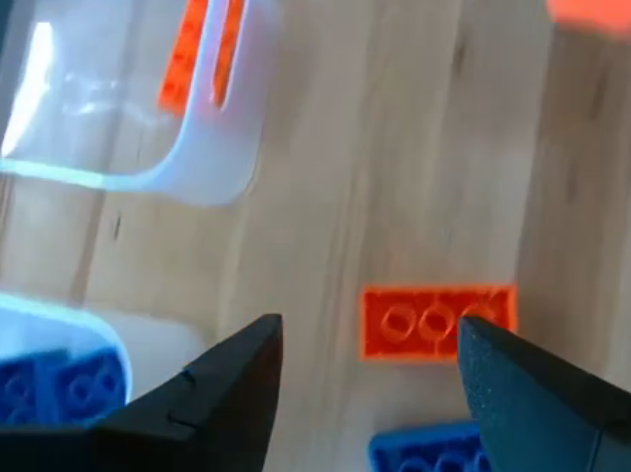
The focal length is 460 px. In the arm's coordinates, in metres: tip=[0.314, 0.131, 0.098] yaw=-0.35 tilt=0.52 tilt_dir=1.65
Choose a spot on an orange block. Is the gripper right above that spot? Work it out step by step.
Orange block: pixel (409, 318)
Where the gripper would land: (409, 328)
Gap right in the image ≈ 0.001 m
Gap up in the image ≈ 0.004 m
Image right, in the arm's axes = (cos(yaw), sin(yaw)) = (cos(-0.35), sin(-0.35)) = (0.939, -0.343)
Image up, in the arm's axes = (-sin(yaw), cos(yaw)) = (0.343, 0.939)
Move = gap right × image right + gap up × image up = 0.001 × (0.939, -0.343) + 0.004 × (0.343, 0.939) = (0.002, 0.003) m
Goal = tip + move = (0.314, 0.131) + (0.002, 0.003) = (0.316, 0.134) m
Length of the move = √(0.002² + 0.003²) = 0.004 m
Lined up (within 0.02 m)? 0.004 < 0.02, so yes
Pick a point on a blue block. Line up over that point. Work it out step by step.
Blue block: pixel (19, 393)
Where the gripper would land: (409, 328)
Gap right in the image ≈ -0.194 m
Gap up in the image ≈ -0.034 m
Image right, in the arm's axes = (cos(yaw), sin(yaw)) = (cos(-0.35), sin(-0.35)) = (0.939, -0.343)
Image up, in the arm's axes = (-sin(yaw), cos(yaw)) = (0.343, 0.939)
Move = gap right × image right + gap up × image up = -0.194 × (0.939, -0.343) + (-0.034) × (0.343, 0.939) = (-0.194, 0.035) m
Goal = tip + move = (0.314, 0.131) + (-0.194, 0.035) = (0.120, 0.166) m
Length of the move = √((-0.194)² + 0.035²) = 0.197 m
Already lined up (within 0.02 m)? 0.197 ≥ 0.02, so no
